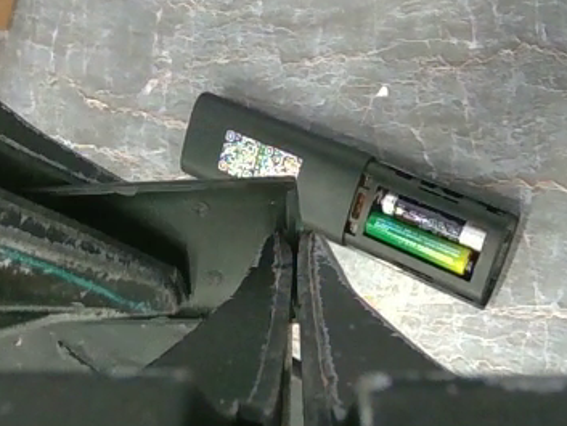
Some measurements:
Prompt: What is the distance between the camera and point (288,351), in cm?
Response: 9.0 centimetres

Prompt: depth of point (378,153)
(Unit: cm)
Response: 28.7 centimetres

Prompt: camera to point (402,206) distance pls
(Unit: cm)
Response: 27.0 centimetres

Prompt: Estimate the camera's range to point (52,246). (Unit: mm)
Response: 139 millimetres

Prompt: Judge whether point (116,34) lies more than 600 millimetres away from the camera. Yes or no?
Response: No

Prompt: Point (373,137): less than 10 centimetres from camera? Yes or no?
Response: No

